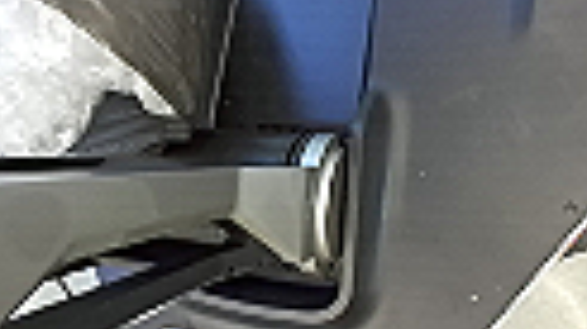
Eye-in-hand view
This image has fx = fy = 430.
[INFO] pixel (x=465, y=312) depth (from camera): 35.0 cm.
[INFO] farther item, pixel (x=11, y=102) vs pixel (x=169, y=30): Pixel (x=169, y=30).
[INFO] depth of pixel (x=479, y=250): 35.2 cm.
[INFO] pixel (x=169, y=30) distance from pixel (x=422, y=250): 28.7 cm.
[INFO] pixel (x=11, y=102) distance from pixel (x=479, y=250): 35.3 cm.
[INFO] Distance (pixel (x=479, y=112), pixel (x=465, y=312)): 17.1 cm.
